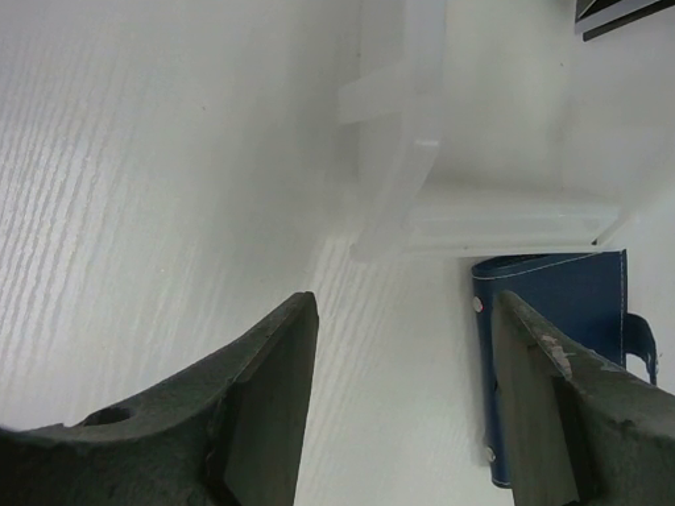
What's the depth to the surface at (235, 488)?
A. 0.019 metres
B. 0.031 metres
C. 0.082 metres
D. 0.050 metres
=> C. 0.082 metres
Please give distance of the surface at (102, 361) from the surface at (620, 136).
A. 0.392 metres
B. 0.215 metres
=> B. 0.215 metres
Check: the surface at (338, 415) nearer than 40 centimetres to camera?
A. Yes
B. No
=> A. Yes
